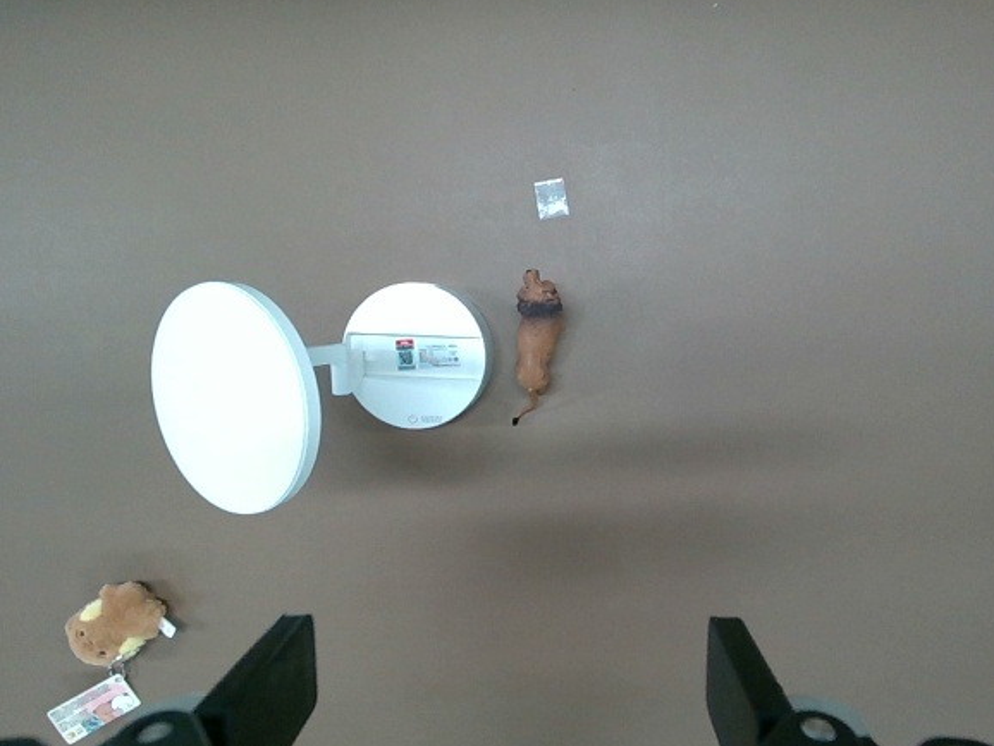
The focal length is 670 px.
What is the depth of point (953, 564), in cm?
54.9
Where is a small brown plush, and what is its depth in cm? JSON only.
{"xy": [112, 626], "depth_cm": 57.7}
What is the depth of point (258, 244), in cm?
56.0
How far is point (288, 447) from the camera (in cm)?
31.1
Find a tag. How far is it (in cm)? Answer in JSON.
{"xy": [78, 717], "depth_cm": 62.3}
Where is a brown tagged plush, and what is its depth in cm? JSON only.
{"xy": [537, 299], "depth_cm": 48.1}
